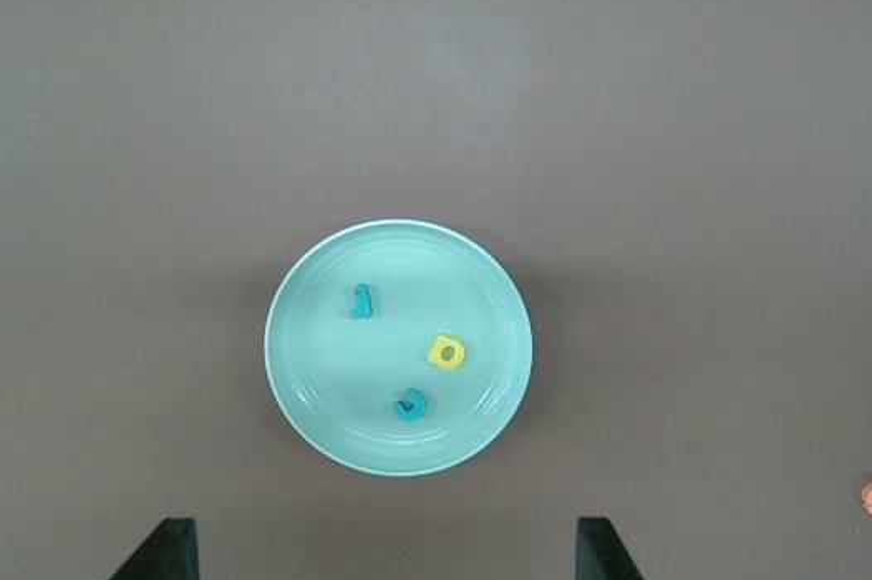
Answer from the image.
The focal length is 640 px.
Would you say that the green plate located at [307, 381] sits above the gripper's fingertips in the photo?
Yes

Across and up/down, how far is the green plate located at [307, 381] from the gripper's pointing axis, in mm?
Left by 84 millimetres / down by 38 millimetres

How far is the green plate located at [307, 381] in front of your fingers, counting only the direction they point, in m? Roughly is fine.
0.33 metres

